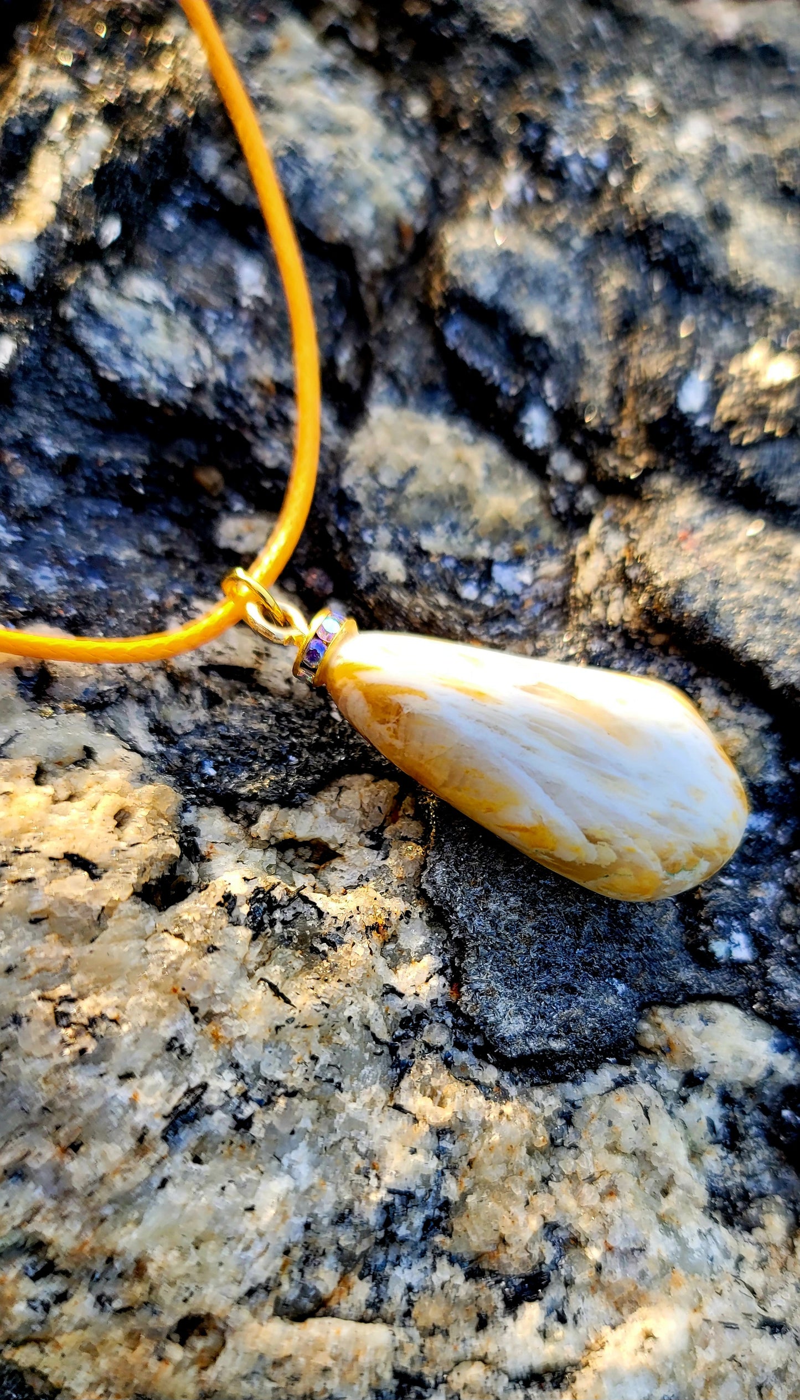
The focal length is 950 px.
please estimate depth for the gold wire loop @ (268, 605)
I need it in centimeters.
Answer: ~8.2 cm.
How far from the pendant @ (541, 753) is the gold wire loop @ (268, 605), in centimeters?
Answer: ~2.7 cm.
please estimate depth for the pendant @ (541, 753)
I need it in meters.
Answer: ~0.076 m.
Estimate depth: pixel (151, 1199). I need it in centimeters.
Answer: ~6.1 cm.
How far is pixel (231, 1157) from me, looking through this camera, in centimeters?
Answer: ~6.3 cm.
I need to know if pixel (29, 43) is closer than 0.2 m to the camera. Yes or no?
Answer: Yes.
